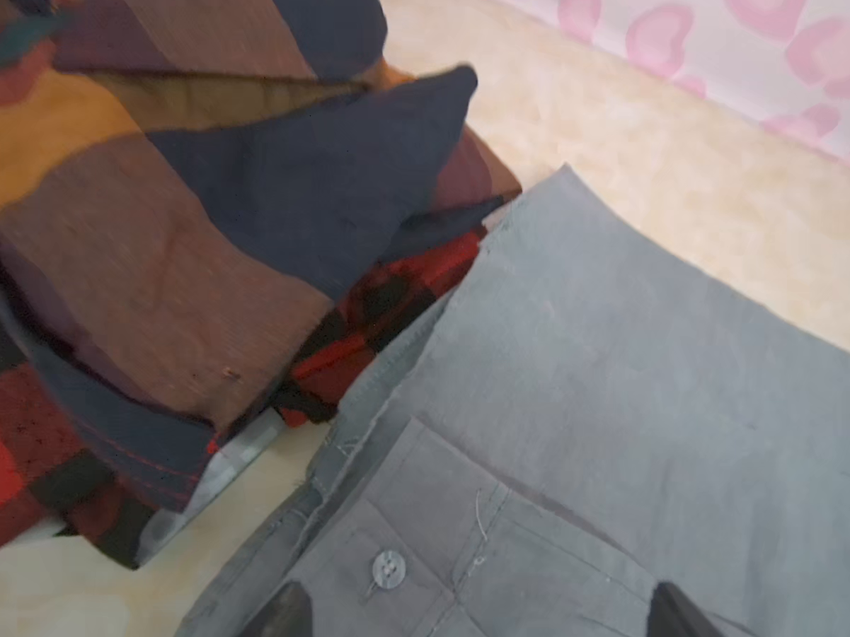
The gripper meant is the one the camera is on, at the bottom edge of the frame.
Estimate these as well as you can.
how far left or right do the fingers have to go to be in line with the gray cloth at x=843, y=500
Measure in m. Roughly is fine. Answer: Close to 0.21 m right.
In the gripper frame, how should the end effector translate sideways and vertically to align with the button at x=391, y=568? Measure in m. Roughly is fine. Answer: The alignment correction needed for the button at x=391, y=568 in gripper coordinates is 0.03 m left and 0.08 m down.
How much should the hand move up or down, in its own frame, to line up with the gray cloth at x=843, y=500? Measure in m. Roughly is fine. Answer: The TCP, moving up or down in gripper coordinates to center on the gray cloth at x=843, y=500, needs to go 0.10 m down.
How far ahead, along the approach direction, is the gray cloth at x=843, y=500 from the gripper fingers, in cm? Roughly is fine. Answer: 13 cm or so.
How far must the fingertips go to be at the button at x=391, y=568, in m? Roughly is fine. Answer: Something like 0.12 m.
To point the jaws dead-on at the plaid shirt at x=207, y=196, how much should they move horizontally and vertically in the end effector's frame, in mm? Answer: Move the gripper 86 mm left and 57 mm up.
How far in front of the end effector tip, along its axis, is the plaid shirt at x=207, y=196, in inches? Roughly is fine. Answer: Roughly 4 in.
